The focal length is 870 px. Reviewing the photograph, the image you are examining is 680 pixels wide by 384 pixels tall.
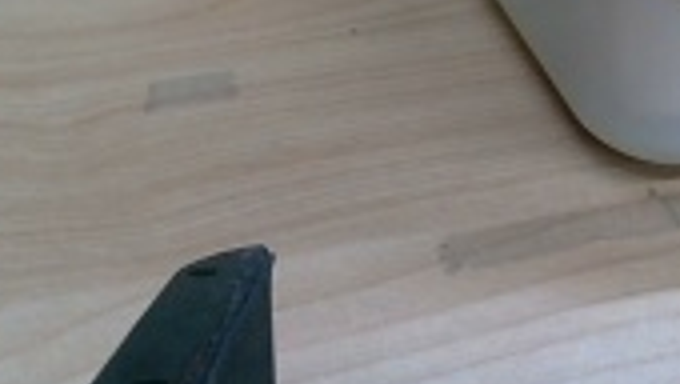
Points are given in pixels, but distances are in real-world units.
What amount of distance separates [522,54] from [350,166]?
0.213 ft

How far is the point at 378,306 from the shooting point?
166mm

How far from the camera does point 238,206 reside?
18.2 centimetres

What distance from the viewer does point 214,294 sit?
0.300 feet

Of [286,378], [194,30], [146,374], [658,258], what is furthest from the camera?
[194,30]

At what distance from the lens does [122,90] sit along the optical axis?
20.5 centimetres

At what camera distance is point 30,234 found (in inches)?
6.81

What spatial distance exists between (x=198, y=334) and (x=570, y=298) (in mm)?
107

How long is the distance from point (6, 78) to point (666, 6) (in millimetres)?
143

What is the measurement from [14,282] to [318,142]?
0.07 meters

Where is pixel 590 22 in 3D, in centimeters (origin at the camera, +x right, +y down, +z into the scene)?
(5.3, -3.5, 18.3)

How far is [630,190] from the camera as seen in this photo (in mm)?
195

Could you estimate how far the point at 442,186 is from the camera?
0.627 feet

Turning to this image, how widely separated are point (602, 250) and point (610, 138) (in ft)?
0.09

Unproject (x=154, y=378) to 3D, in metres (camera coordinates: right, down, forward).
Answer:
(-0.016, 0.016, 0.074)

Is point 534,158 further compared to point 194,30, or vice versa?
point 194,30

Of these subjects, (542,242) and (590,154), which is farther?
(590,154)

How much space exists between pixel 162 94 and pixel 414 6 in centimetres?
7.6

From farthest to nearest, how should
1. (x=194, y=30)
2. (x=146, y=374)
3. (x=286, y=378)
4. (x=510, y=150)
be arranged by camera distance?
(x=194, y=30), (x=510, y=150), (x=286, y=378), (x=146, y=374)

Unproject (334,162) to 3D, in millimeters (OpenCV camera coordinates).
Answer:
(-1, -6, 194)

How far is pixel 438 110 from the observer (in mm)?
209

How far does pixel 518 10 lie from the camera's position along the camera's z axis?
0.718 ft

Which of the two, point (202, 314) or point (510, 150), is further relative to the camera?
point (510, 150)
